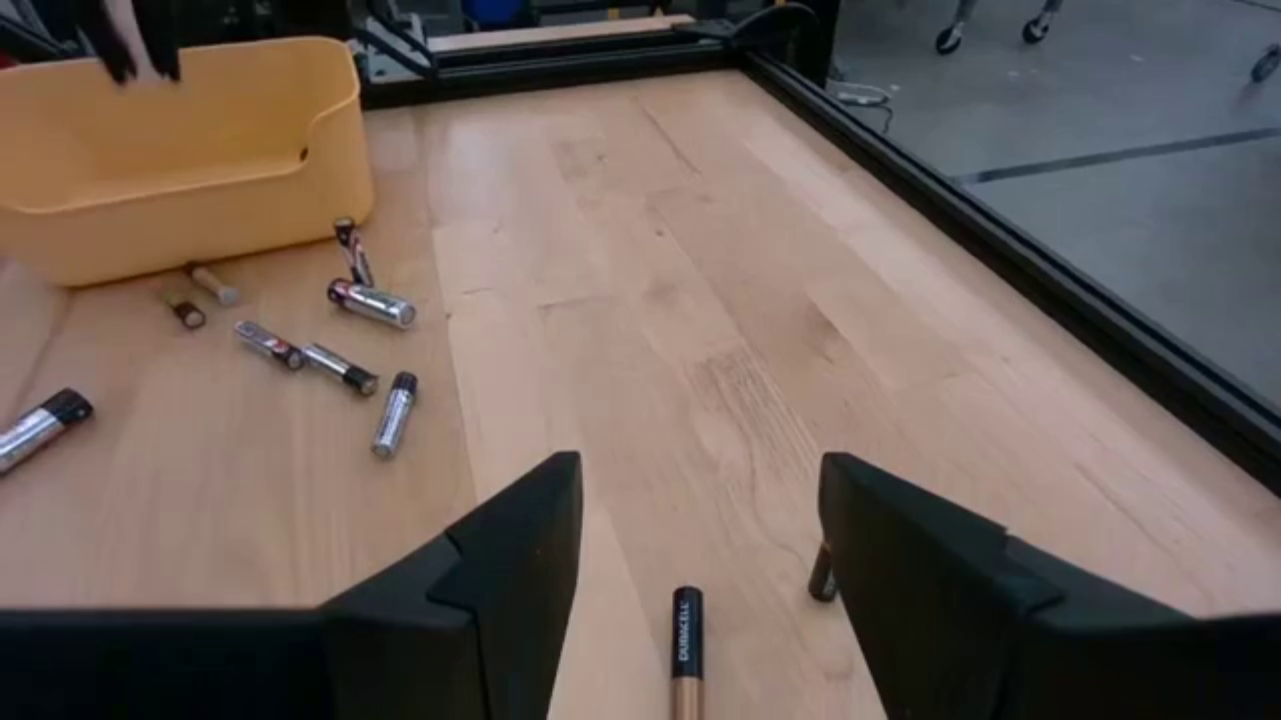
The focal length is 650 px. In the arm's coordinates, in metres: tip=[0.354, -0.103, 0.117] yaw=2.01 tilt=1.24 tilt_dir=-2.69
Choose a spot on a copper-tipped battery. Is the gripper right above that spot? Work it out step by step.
Copper-tipped battery: pixel (683, 651)
Where the gripper would land: below the picture
Error right in the picture ~ 0.000 m
Error up in the picture ~ 0.028 m
Picture right, in the arm's axes = (cos(yaw), sin(yaw)) = (cos(2.01), sin(2.01)) = (-0.425, 0.905)
Picture up, in the arm's axes = (-sin(yaw), cos(yaw)) = (-0.905, -0.425)
Move = error right * picture right + error up * picture up = 0.000 * (-0.425, 0.905) + 0.028 * (-0.905, -0.425) = (-0.025, -0.012) m
New position = tip + move = (0.354, -0.103) + (-0.025, -0.012) = (0.329, -0.115) m
Length of the move = sqrt((-0.025)**2 + (-0.012)**2) = 0.028 m
Lined up (within 0.02 m)? 0.028 >= 0.02, so no
